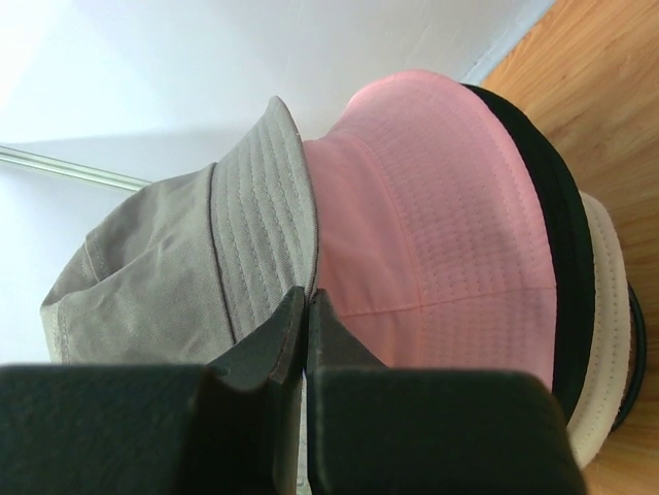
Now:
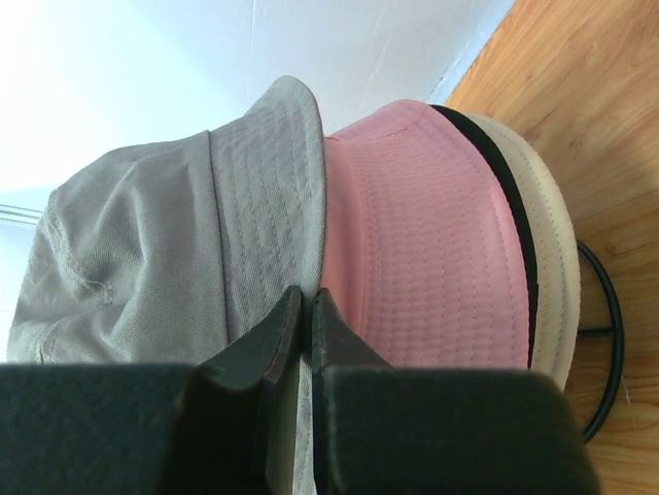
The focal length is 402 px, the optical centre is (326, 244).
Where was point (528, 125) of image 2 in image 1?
[558, 122]
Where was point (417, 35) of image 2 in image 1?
[458, 21]
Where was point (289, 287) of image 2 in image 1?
moved
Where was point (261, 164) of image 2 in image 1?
[349, 159]
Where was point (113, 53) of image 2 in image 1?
[163, 18]
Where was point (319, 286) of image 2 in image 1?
moved
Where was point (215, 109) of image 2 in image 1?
[254, 78]
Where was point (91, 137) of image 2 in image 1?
[129, 96]
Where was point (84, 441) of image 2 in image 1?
on the gripper
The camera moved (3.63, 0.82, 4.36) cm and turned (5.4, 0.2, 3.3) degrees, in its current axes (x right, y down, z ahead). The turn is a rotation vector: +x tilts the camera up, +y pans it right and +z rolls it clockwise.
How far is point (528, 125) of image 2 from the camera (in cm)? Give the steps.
Same point in image 1: (558, 122)
Lens distortion: small
With the camera's turn undone = (558, 122) rotated by (-5.4, -0.2, -3.3) degrees = (544, 150)
Parallax in y = 150 - 125 = 25 px
Pixels from centre = 150 - 244 = -94 px
Depth = (focal length * move down - pixels from centre * move ahead) / parallax = (402 * 0.82 - (-94) * 4.36) / 25 = (329.64 - (-409.84)) / 25 = 739.48 / 25 = 29.6 cm
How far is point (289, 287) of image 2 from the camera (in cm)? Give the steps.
Same point in image 1: it moved, so can't triangulate
Estimated depth ≈ 14.4 cm
